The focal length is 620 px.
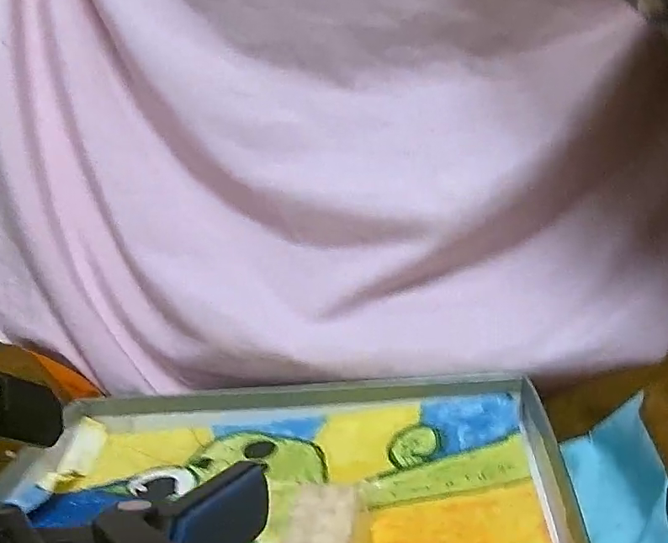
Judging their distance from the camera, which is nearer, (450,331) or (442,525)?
(442,525)

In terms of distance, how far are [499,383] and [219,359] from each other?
8.32 inches

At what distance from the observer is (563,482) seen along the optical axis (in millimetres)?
285

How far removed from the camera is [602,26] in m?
0.465

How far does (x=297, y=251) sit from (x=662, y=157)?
308mm

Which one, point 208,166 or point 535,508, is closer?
point 535,508

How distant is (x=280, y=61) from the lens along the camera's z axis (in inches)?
20.28

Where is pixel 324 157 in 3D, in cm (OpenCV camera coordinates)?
(-0.9, -9.0, 49.2)

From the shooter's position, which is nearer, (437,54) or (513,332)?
(513,332)

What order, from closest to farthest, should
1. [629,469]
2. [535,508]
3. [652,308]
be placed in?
[629,469], [535,508], [652,308]

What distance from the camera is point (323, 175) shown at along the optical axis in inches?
19.18

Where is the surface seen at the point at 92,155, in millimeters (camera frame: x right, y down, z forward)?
(-222, -105, 530)

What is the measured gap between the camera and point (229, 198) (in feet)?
1.677

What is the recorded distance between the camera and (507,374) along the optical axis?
416 millimetres

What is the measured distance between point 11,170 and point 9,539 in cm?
51.7

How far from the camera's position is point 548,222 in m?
0.465

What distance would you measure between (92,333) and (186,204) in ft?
0.439

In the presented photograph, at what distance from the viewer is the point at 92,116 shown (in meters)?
0.541

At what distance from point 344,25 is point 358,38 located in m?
0.017

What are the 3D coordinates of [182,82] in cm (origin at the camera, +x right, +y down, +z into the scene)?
(-13.7, -16.4, 52.1)

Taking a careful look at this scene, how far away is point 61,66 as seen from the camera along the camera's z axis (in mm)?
550

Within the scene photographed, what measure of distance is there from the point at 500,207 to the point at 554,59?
141mm

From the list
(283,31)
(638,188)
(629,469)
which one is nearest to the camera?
(629,469)
